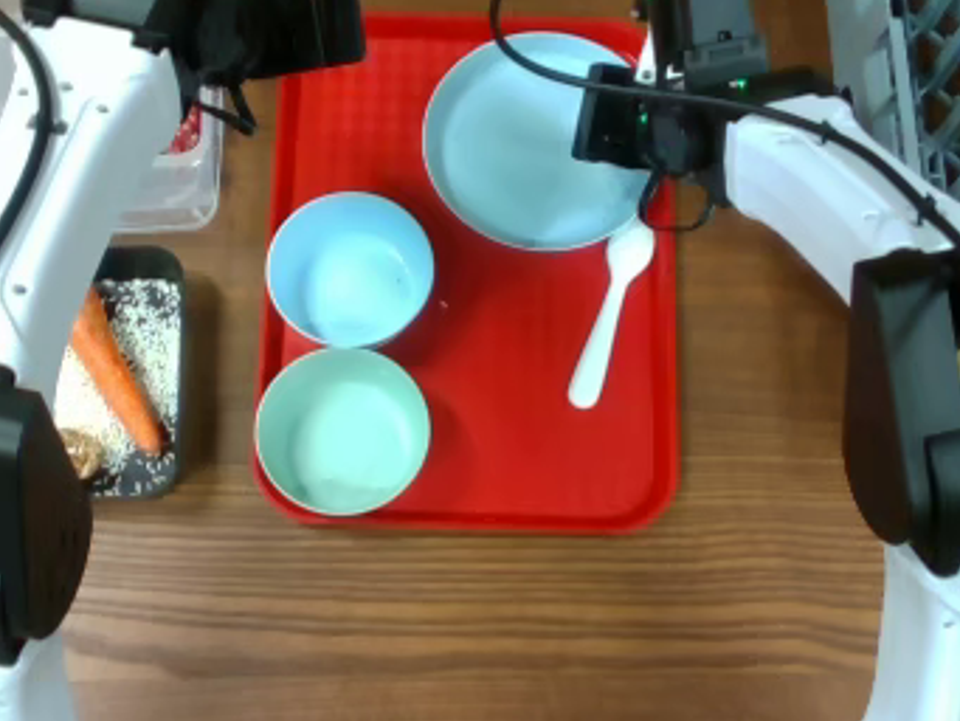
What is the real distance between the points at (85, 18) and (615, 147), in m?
0.430
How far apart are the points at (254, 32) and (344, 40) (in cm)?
7.1
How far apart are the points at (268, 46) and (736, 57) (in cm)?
27.4
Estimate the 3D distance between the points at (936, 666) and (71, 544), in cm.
39.7
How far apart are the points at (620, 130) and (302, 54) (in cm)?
24.9
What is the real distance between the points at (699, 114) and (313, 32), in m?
0.224
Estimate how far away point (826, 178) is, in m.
0.616
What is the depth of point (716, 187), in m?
0.729
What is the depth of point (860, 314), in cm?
54.0
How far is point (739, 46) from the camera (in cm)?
75.7
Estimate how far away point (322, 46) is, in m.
0.742
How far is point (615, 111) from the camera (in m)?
0.878
